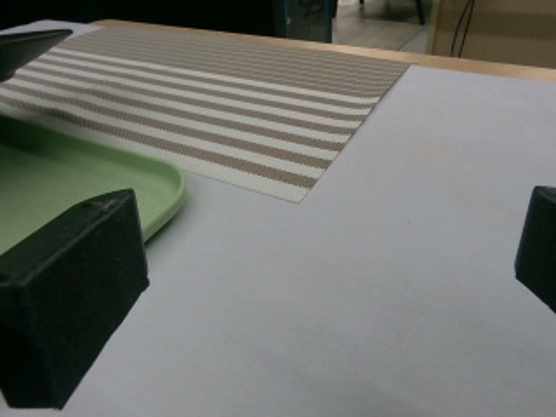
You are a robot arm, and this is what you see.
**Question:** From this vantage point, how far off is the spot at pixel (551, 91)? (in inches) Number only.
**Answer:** 11.9

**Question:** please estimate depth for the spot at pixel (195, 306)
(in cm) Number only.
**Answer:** 17.0

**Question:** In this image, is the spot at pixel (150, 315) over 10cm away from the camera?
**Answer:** yes

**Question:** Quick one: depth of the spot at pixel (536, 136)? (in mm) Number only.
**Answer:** 251

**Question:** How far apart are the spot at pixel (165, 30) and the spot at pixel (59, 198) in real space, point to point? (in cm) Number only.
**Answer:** 40.4

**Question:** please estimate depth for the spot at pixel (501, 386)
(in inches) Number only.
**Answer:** 5.1

